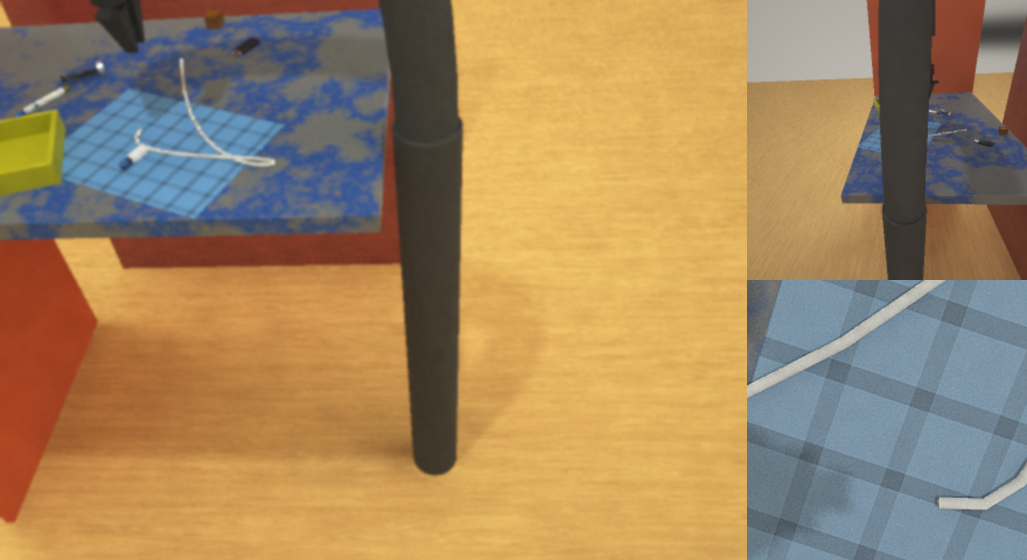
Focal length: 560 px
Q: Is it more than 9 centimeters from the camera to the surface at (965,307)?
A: yep
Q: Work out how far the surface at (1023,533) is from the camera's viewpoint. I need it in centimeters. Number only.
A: 22.3
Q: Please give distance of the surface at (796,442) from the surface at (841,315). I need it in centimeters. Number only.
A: 5.1
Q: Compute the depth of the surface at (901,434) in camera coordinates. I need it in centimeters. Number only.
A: 21.3
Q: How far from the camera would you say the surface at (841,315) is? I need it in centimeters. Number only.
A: 20.4
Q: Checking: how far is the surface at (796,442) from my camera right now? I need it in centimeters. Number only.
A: 21.2
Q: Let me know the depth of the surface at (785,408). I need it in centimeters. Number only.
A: 20.9
